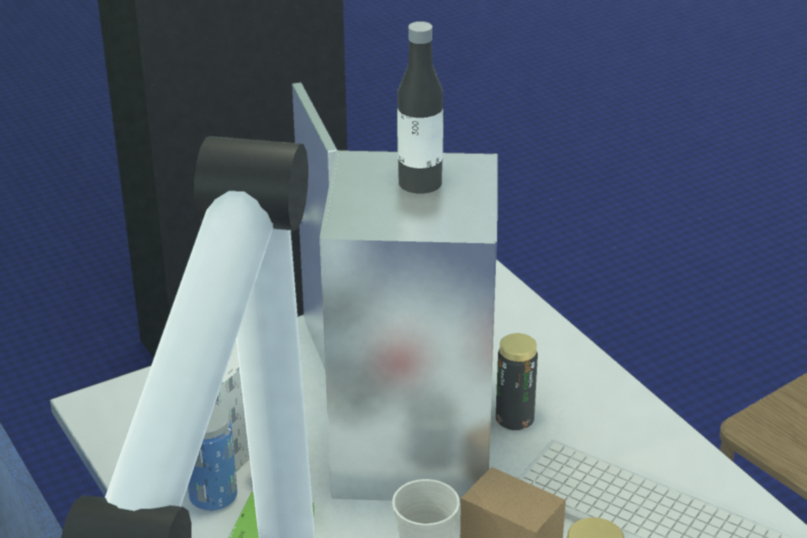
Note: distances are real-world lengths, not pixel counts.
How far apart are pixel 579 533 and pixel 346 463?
0.386 meters

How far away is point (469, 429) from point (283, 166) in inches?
30.20

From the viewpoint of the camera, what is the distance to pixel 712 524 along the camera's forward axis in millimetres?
2135

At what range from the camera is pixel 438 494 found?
210.5 centimetres

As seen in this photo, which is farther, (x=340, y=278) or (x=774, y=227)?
(x=774, y=227)

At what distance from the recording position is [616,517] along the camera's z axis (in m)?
2.152

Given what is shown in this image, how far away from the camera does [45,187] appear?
15.355ft

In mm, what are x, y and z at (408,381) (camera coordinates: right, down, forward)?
(7, 153, 2080)

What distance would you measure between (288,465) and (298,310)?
221.3 cm

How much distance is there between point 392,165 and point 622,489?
1.889ft

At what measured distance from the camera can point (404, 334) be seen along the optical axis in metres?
2.037

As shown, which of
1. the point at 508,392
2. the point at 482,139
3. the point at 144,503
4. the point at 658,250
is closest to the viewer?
the point at 144,503

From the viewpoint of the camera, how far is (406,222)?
1992 mm

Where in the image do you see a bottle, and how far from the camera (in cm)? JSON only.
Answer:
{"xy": [420, 117], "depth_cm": 198.8}

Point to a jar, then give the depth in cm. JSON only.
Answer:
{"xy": [516, 382], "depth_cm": 227.4}

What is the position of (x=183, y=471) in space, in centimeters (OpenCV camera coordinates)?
(-19.7, 18.1, 136.7)

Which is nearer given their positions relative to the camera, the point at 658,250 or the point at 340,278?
the point at 340,278

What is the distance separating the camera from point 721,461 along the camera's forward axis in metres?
2.270

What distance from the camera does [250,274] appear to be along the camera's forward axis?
4.752 feet
